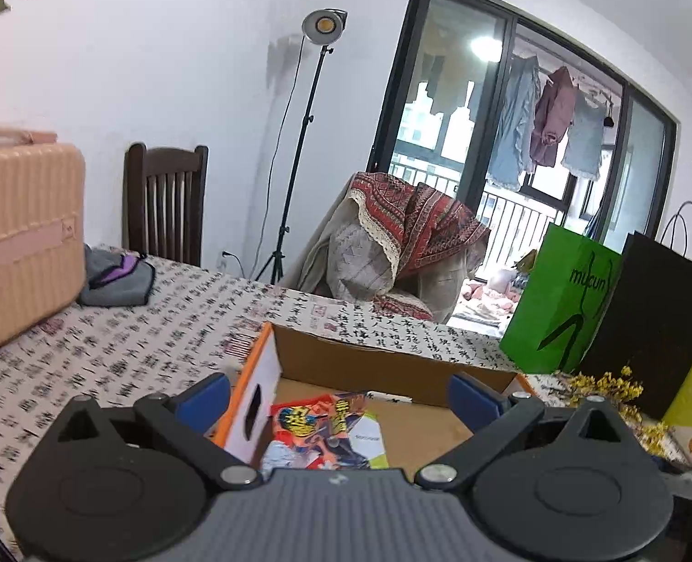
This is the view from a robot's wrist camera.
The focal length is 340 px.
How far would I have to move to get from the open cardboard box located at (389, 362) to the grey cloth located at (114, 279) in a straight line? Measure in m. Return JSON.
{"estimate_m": 0.44}
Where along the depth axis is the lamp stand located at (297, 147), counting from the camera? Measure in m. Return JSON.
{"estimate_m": 1.55}
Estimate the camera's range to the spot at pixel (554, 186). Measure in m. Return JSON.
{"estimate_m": 3.32}
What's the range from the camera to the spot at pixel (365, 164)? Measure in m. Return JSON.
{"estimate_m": 1.80}
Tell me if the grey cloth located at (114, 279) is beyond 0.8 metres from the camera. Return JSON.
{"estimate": false}
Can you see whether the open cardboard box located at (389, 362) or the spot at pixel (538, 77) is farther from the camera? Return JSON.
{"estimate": "spot at pixel (538, 77)"}
